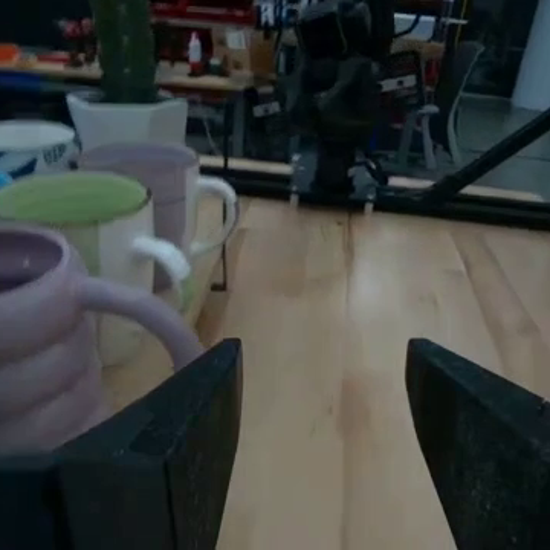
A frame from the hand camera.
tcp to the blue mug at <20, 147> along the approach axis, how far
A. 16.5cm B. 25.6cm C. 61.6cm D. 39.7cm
B
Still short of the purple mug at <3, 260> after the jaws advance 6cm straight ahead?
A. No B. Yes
B
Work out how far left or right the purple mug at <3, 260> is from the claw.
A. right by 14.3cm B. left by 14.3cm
B
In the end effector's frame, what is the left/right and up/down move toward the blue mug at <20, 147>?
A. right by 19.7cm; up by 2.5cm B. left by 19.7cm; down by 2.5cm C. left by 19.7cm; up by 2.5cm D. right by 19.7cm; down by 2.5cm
C
